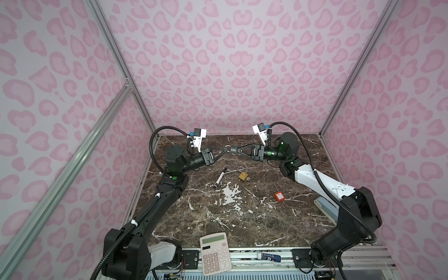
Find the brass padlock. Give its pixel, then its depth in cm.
(243, 175), 100.1 cm
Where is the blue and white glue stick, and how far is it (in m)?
(266, 257), 0.734 m
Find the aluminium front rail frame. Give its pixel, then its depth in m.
(371, 263), 0.742 m
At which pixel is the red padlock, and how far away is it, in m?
(279, 196), 0.918 m
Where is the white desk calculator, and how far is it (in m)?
(215, 258), 0.733 m
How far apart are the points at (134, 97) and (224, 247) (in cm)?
92.2
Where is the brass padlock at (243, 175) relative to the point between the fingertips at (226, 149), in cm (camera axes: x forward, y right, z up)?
31.2, 9.2, -15.2
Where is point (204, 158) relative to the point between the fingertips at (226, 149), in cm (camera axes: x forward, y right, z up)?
-6.7, -7.6, -3.3
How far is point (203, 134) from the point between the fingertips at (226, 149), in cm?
10.8
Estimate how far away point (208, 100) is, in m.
1.07
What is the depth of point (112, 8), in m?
0.72
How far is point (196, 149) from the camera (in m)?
0.65
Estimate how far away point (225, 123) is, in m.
1.20
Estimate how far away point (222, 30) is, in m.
0.80
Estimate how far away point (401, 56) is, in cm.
70.5
